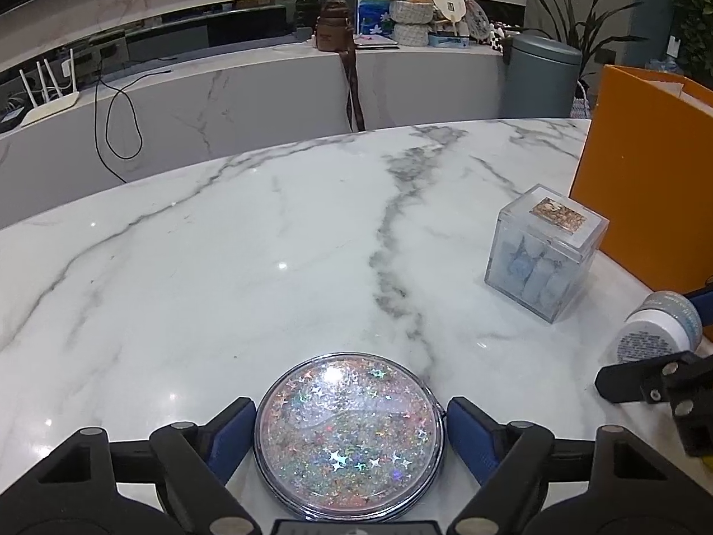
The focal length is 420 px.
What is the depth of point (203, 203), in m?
0.278
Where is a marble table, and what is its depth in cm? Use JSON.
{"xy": [242, 269], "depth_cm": 22.8}
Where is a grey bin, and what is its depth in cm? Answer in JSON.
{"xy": [539, 75], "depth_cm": 107.6}
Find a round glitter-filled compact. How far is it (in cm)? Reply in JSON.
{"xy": [350, 440], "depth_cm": 13.6}
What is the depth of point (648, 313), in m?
0.153
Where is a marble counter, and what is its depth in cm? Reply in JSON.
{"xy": [242, 95], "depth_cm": 105.2}
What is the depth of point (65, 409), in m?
0.159
